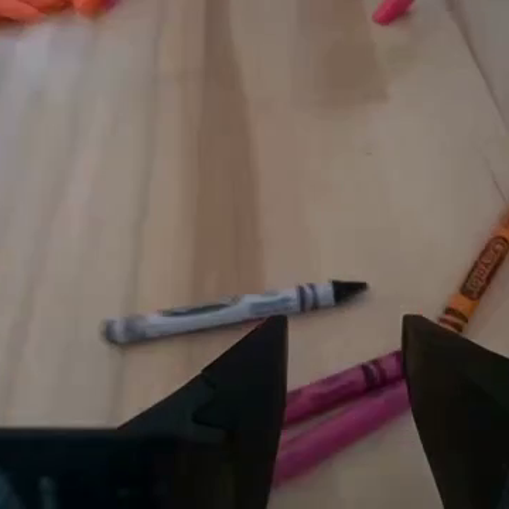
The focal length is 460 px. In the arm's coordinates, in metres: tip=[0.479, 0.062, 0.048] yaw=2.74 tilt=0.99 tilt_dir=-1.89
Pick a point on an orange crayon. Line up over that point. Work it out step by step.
Orange crayon: pixel (458, 310)
Going straight down, the gripper lands at: (361, 397)
Offset right in the image ≈ 0.034 m
Offset up in the image ≈ 0.027 m
Image right, in the arm's axes = (cos(yaw), sin(yaw)) = (cos(2.74), sin(2.74)) = (-0.920, 0.391)
Image up, in the arm's axes = (-sin(yaw), cos(yaw)) = (-0.391, -0.920)
Move = offset right × image right + offset up × image up = 0.034 × (-0.920, 0.391) + 0.027 × (-0.391, -0.920) = (-0.042, -0.012) m
Target = tip + move = (0.479, 0.062) + (-0.042, -0.012) = (0.437, 0.050) m
Length of the move = √((-0.042)² + (-0.012)²) = 0.044 m
Lined up before the move (within 0.02 m)? 0.044 ≥ 0.02, so no
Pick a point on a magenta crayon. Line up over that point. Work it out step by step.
Magenta crayon: pixel (314, 398)
Going straight down, the gripper lands at: (361, 397)
Offset right in the image ≈ -0.014 m
Offset up in the image ≈ 0.000 m
Image right, in the arm's axes = (cos(yaw), sin(yaw)) = (cos(2.74), sin(2.74)) = (-0.920, 0.391)
Image up, in the arm's axes = (-sin(yaw), cos(yaw)) = (-0.391, -0.920)
Move = offset right × image right + offset up × image up = -0.014 × (-0.920, 0.391) + 0.000 × (-0.391, -0.920) = (0.013, -0.005) m
Target = tip + move = (0.479, 0.062) + (0.013, -0.005) = (0.492, 0.057) m
Length of the move = √(0.013² + (-0.005)²) = 0.014 m
Lined up before the move (within 0.02 m)? 0.014 < 0.02, so yes
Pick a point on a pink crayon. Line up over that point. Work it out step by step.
Pink crayon: pixel (304, 450)
Going straight down, the gripper lands at: (361, 397)
Offset right in the image ≈ -0.018 m
Offset up in the image ≈ -0.015 m
Image right, in the arm's axes = (cos(yaw), sin(yaw)) = (cos(2.74), sin(2.74)) = (-0.920, 0.391)
Image up, in the arm's axes = (-sin(yaw), cos(yaw)) = (-0.391, -0.920)
Move = offset right × image right + offset up × image up = -0.018 × (-0.920, 0.391) + (-0.015) × (-0.391, -0.920) = (0.022, 0.007) m
Target = tip + move = (0.479, 0.062) + (0.022, 0.007) = (0.501, 0.069) m
Length of the move = √(0.022² + 0.007²) = 0.023 m
Lined up before the move (within 0.02 m)? 0.023 ≥ 0.02, so no
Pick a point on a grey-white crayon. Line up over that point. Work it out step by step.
Grey-white crayon: pixel (307, 297)
Going straight down, the gripper lands at: (361, 397)
Offset right in the image ≈ -0.016 m
Offset up in the image ≈ 0.036 m
Image right, in the arm's axes = (cos(yaw), sin(yaw)) = (cos(2.74), sin(2.74)) = (-0.920, 0.391)
Image up, in the arm's axes = (-sin(yaw), cos(yaw)) = (-0.391, -0.920)
Move = offset right × image right + offset up × image up = -0.016 × (-0.920, 0.391) + 0.036 × (-0.391, -0.920) = (0.001, -0.039) m
Target = tip + move = (0.479, 0.062) + (0.001, -0.039) = (0.480, 0.023) m
Length of the move = √(0.001² + (-0.039)²) = 0.039 m
Lined up before the move (within 0.02 m)? 0.039 ≥ 0.02, so no
